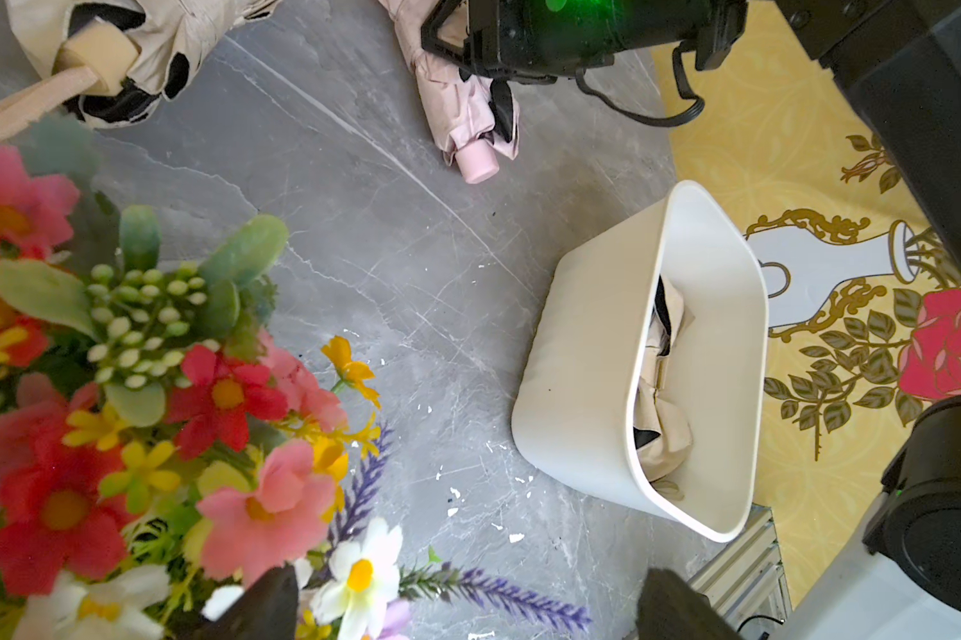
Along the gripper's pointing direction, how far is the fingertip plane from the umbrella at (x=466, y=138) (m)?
I'd say 0.323 m.
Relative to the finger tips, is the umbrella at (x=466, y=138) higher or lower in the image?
In the image, the umbrella at (x=466, y=138) appears higher than the finger tips.
